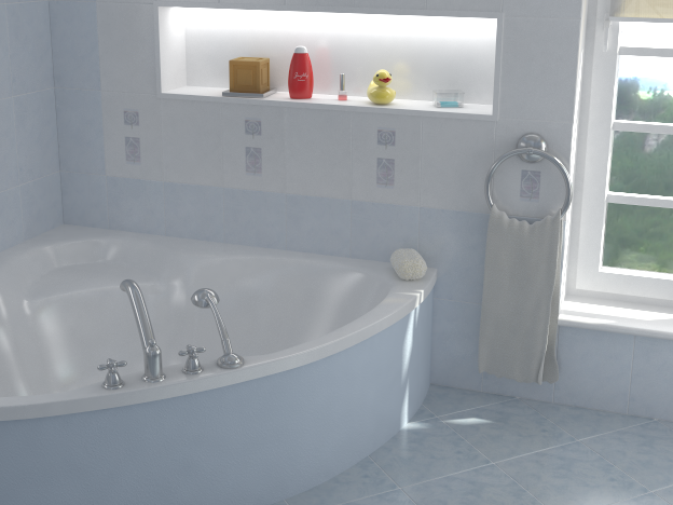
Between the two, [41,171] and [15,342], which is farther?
[41,171]

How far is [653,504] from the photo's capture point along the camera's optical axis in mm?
2793

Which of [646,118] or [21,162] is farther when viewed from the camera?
[21,162]

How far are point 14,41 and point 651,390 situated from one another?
2.56 m

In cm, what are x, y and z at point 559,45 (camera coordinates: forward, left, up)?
(303, -71, 66)

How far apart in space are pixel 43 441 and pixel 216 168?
141 cm

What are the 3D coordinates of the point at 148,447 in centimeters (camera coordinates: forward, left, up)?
(254, 49, -51)

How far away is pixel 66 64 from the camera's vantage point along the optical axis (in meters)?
3.66

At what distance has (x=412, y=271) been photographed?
10.6 feet

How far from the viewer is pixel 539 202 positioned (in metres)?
3.20

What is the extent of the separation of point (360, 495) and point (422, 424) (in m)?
0.48

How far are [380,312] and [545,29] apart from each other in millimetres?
1046

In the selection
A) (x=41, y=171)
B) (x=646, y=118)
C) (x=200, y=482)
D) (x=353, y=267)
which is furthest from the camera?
(x=41, y=171)

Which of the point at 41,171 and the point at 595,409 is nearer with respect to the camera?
the point at 595,409

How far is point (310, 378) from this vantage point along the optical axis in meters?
2.75

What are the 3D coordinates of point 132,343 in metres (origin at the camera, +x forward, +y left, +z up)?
(3.46, 0.73, -0.32)

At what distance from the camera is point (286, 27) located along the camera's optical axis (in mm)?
3518

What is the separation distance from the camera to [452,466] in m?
2.99

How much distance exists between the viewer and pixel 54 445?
245 centimetres

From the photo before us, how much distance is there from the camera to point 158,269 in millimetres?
3556

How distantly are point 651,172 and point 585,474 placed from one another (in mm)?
1045

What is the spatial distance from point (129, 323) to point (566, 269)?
1571 mm

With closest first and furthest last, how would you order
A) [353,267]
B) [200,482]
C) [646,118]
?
1. [200,482]
2. [646,118]
3. [353,267]
